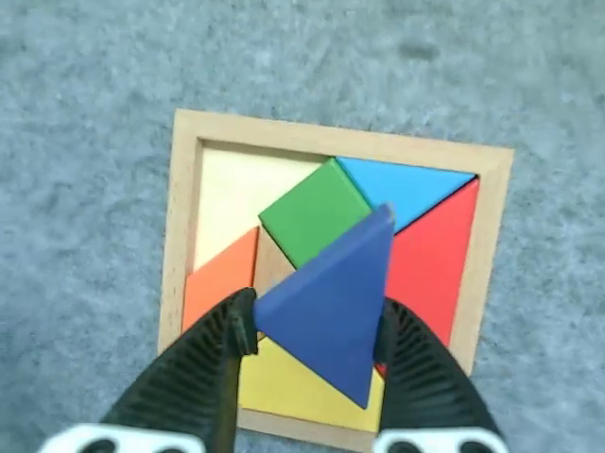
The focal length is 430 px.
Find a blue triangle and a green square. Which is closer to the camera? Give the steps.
Blue triangle: at (322, 311), depth ≈ 11.6 cm
Green square: at (324, 205), depth ≈ 15.2 cm
Depths: 11.6 < 15.2
Closer: blue triangle
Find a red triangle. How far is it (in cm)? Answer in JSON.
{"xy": [429, 249], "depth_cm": 15.0}
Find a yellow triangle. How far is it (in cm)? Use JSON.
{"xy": [278, 386], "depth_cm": 16.4}
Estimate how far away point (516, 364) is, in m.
0.160
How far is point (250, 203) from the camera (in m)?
0.164
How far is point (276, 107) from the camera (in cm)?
16.0
